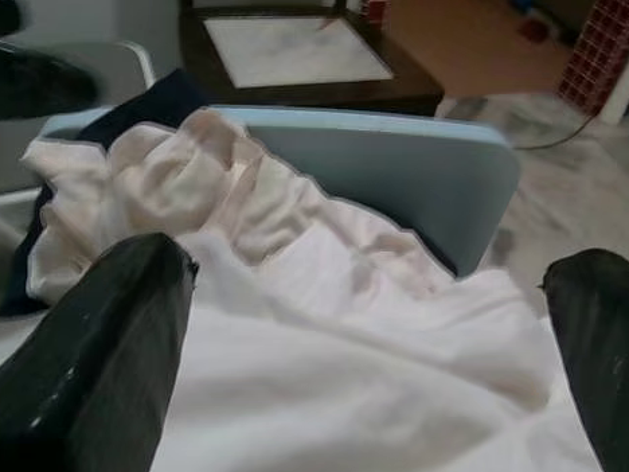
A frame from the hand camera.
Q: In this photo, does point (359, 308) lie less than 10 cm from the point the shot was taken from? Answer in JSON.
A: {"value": false}
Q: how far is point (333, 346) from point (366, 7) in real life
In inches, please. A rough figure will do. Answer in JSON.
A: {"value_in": 47}
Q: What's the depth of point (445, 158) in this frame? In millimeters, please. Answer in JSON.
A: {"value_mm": 430}
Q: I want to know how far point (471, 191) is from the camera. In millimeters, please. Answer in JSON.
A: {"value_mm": 452}
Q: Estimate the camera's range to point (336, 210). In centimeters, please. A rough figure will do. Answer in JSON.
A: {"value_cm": 38}
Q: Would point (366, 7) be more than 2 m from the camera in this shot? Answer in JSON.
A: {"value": false}
